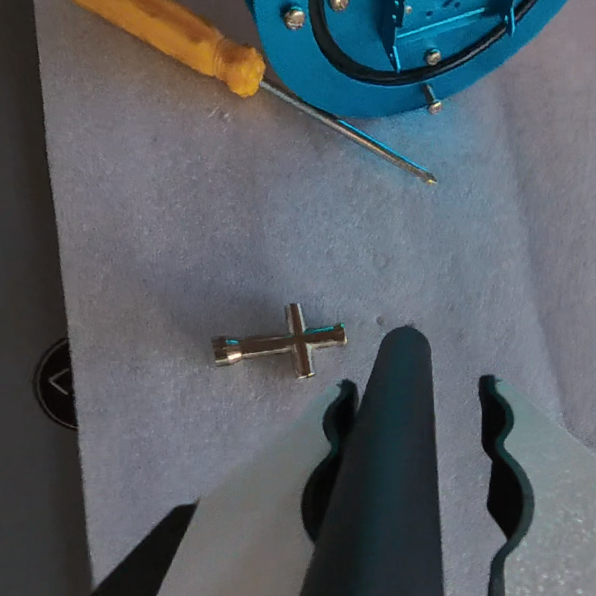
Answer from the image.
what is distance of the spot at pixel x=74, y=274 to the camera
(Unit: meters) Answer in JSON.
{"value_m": 0.225}
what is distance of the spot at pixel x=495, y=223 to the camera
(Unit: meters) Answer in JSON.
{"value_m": 0.227}
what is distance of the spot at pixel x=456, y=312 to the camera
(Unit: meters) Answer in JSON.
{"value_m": 0.215}
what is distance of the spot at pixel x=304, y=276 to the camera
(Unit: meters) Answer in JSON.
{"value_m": 0.222}
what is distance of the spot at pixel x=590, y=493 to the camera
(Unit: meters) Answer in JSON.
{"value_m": 0.082}
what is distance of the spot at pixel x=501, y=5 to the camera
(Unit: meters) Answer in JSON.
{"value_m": 0.206}
